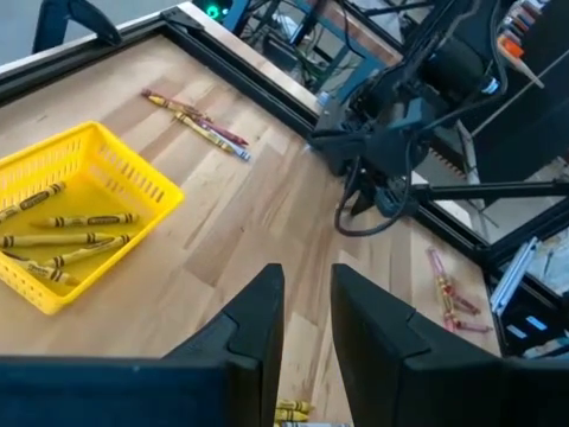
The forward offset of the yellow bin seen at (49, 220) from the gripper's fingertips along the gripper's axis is 20.5 cm.
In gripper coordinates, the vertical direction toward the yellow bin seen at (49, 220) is down.
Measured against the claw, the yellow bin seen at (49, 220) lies left.
